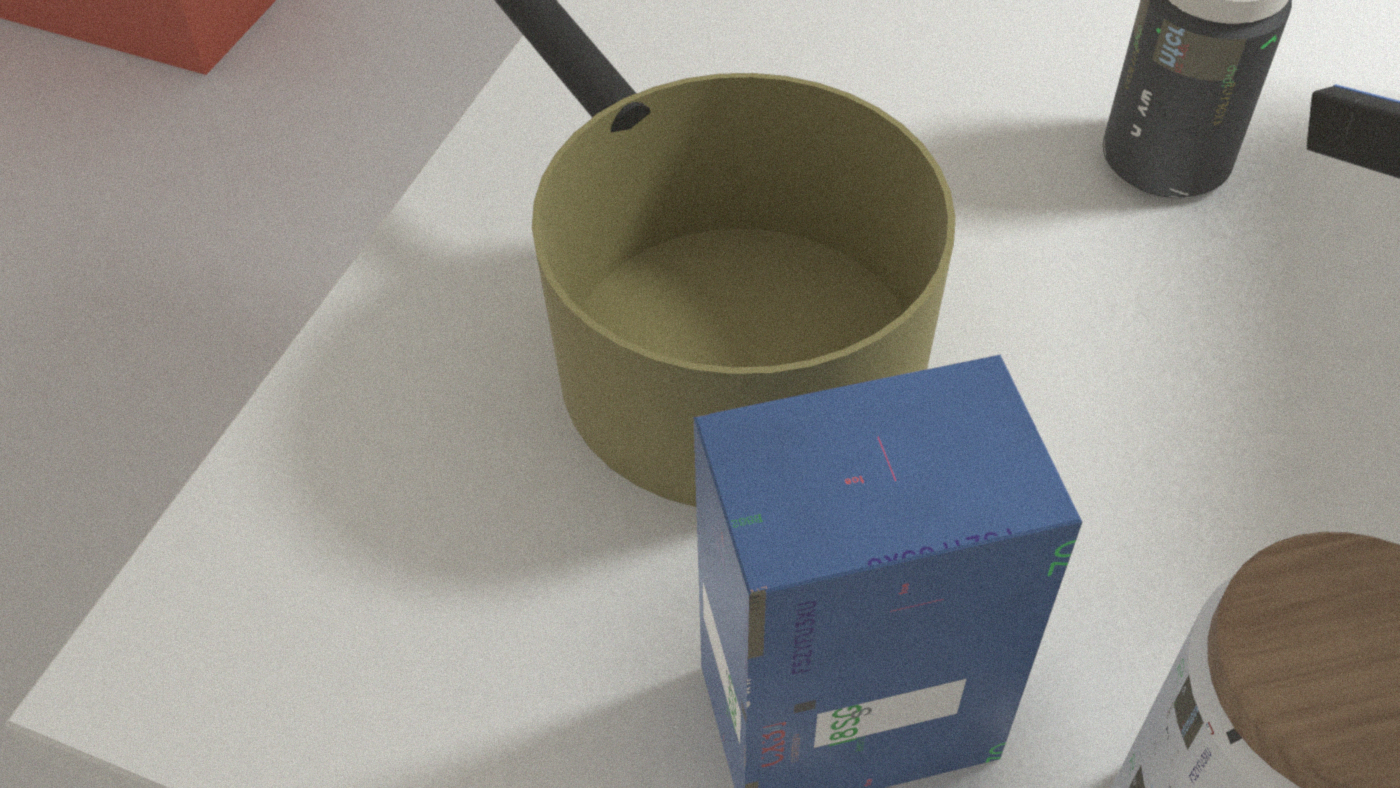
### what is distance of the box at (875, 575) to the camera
approx. 0.410 m

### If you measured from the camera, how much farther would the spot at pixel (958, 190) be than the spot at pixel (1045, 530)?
approx. 0.314 m

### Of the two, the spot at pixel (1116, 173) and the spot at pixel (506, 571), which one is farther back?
the spot at pixel (1116, 173)

